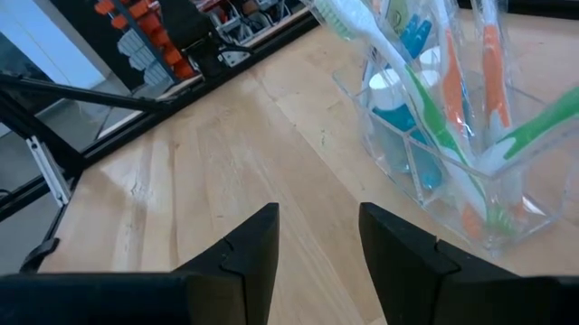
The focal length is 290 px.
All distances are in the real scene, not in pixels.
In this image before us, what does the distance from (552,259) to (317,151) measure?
8.55 inches

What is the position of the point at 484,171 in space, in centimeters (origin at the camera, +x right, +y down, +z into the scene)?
(10.9, 0.5, 16.4)

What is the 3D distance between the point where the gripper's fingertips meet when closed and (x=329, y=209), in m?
0.162

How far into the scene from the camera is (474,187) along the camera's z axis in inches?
6.57

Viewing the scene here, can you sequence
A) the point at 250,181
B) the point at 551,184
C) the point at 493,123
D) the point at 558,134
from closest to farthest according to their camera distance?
1. the point at 558,134
2. the point at 493,123
3. the point at 551,184
4. the point at 250,181

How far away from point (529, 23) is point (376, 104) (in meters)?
0.268

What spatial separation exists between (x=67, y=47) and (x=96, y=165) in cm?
435.9

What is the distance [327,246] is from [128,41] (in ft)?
9.013

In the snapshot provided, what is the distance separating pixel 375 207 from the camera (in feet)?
0.332

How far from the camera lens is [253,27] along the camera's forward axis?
2.170 metres

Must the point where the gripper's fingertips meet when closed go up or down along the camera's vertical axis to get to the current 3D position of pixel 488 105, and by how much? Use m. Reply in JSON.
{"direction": "up", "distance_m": 0.052}

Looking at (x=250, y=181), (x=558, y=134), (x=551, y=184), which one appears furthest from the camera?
(x=250, y=181)

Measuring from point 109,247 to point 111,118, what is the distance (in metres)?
3.592

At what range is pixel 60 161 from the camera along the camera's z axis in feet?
1.943

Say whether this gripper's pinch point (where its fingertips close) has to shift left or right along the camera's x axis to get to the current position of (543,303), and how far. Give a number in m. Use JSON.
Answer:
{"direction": "right", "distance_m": 0.022}

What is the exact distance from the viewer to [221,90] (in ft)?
2.000

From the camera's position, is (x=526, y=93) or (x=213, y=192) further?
(x=213, y=192)

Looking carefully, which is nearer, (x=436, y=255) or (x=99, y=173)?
(x=436, y=255)

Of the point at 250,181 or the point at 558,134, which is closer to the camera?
the point at 558,134

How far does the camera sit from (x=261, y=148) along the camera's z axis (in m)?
0.388

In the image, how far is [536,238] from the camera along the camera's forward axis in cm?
18.2

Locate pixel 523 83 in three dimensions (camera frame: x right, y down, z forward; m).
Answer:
(0.219, -0.076, 0.273)

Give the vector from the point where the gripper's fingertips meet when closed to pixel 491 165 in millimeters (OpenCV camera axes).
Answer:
(102, -18, 53)

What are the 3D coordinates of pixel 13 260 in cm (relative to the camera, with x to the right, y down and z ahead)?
(-45.2, 15.7, 47.1)

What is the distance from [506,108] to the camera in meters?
0.162

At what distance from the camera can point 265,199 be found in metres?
0.315

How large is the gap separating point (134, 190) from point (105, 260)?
127 mm
